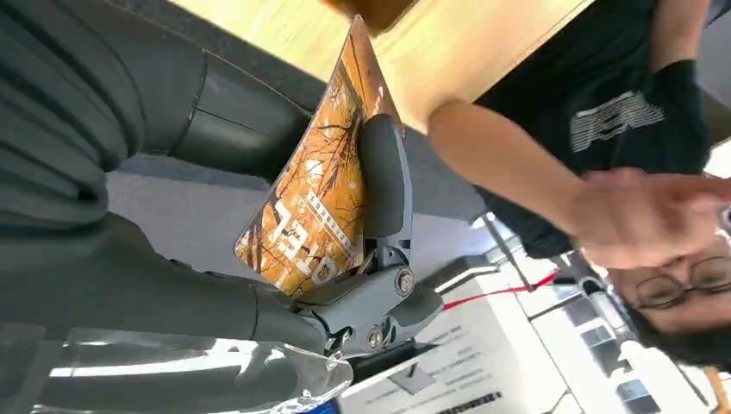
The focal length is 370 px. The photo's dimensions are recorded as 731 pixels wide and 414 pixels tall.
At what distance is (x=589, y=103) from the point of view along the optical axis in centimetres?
76.5

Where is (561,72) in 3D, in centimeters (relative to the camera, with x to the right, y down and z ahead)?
(41.9, -29.3, 79.4)

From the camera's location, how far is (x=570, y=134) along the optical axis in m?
0.76

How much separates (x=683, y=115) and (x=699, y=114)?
0.03 metres

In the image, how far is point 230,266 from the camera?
9.231ft

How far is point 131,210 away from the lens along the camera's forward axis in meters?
1.82

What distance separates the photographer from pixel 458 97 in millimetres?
588

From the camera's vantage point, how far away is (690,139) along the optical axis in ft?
2.46

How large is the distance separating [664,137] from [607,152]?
14.7 centimetres

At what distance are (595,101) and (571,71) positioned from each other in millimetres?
83

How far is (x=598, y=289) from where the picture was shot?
1775 millimetres

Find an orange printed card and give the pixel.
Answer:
[320,208]

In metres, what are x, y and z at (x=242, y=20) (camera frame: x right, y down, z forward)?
(-0.111, -0.170, 0.332)

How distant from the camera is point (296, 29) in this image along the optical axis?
0.36 metres

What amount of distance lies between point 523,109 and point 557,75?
9.5 centimetres
